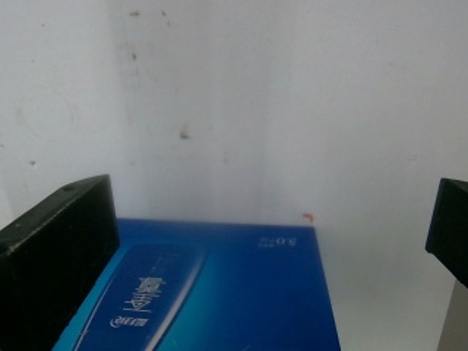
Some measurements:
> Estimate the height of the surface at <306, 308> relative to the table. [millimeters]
about 107mm
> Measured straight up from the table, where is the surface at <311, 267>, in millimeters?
about 64mm
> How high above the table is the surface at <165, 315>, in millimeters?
about 122mm
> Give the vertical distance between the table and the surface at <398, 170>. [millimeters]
about 0mm
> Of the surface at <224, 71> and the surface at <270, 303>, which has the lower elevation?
the surface at <224, 71>
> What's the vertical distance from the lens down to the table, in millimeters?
about 268mm
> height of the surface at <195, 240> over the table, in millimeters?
about 35mm
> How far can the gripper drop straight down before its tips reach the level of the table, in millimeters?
about 164mm
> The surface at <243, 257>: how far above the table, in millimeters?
about 56mm
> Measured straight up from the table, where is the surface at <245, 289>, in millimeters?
about 93mm
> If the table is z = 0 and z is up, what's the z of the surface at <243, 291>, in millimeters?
about 96mm
